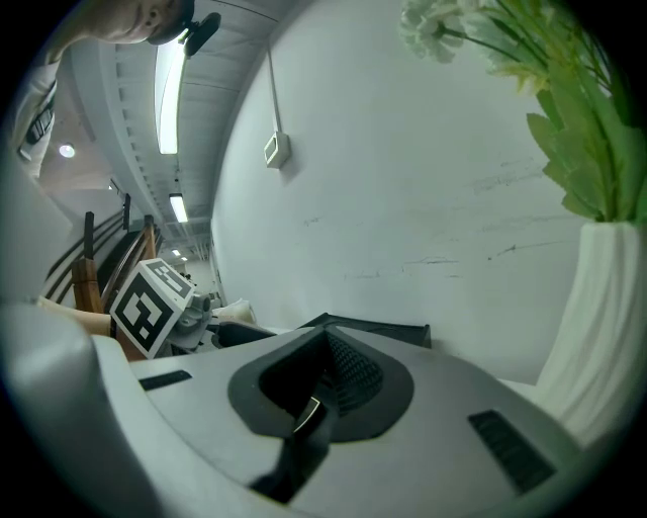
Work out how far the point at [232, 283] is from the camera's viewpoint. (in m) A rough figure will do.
Around 1.73 m
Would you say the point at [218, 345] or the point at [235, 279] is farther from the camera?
The point at [235, 279]
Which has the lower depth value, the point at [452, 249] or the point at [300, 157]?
The point at [452, 249]
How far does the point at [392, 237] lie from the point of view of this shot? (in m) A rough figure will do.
Around 0.24 m
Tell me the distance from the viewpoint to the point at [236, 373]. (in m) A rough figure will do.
Around 0.05 m
